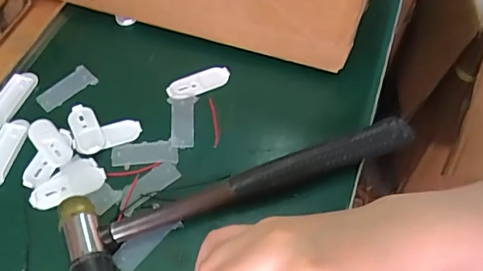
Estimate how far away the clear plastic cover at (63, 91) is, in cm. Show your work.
Opposite edges: (42, 108), (91, 72)
Actual span ≈ 4.9 cm
Span in pixels = √((91 − 42)² + (108 − 72)²) = 61 px
Focal length ≈ 470 px
Distance = focal length × actual span ÷ span in pixels = 470 × 4.9 ÷ 61 = 37.8 cm
